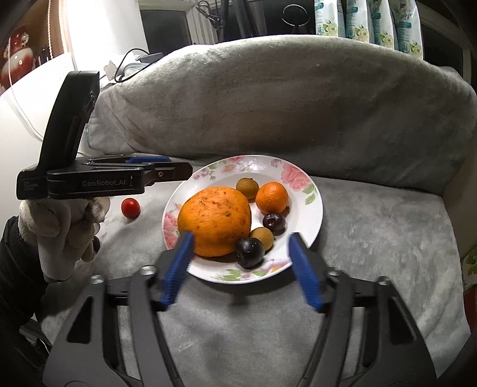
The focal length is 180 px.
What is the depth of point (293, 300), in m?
0.14
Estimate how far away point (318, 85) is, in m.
0.17
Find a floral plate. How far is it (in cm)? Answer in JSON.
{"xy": [305, 215], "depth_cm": 17.9}
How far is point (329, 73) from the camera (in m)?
0.15
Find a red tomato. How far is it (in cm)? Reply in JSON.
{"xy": [130, 206], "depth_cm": 23.8}
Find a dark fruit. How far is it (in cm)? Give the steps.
Location: (250, 250)
Opposite edges: (236, 254), (265, 251)
Apparent span = √((265 − 236)² + (254 − 251)²) = 29 px
Actual span ≈ 2.3 cm
Depth = focal length × actual span / apparent span = 180 × 2.3 / 29 = 14.3 cm
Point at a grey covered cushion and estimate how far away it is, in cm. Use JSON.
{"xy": [254, 333], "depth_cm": 11.8}
